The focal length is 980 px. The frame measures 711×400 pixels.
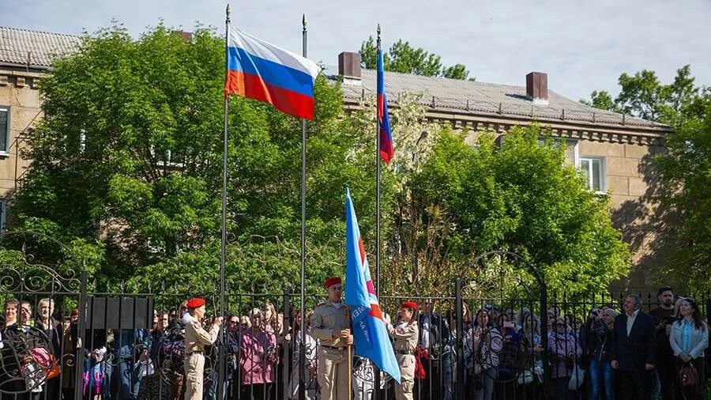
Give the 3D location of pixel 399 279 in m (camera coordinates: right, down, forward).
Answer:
(1.09, 1.97, 24.33)

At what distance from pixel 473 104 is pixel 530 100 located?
4.38m

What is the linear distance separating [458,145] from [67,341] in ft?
68.2

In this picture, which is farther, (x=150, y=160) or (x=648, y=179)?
(x=648, y=179)

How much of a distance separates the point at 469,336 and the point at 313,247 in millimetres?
8690

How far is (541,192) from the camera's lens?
1230 inches

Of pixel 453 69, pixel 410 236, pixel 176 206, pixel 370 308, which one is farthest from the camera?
pixel 453 69

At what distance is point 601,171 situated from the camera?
36.9 metres

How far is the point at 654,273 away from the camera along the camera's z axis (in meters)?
36.5

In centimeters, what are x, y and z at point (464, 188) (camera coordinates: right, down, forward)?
(343, -36, 3095)

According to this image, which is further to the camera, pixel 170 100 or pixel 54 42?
pixel 54 42

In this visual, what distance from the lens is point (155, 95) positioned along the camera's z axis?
79.4ft

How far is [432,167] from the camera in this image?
1208 inches

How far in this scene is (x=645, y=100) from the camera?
170 ft

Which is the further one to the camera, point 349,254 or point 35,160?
point 35,160

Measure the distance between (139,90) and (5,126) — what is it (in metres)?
7.42

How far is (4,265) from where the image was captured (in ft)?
40.3

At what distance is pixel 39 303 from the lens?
42.2 ft

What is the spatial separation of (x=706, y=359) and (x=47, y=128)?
1756cm

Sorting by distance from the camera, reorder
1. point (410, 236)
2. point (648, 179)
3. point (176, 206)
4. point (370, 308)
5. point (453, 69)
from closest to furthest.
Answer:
point (370, 308), point (176, 206), point (410, 236), point (648, 179), point (453, 69)

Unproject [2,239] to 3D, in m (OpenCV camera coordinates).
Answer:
(-9.00, 1.00, 25.03)

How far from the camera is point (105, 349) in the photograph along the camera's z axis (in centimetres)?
1315

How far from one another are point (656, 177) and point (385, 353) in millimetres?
28015
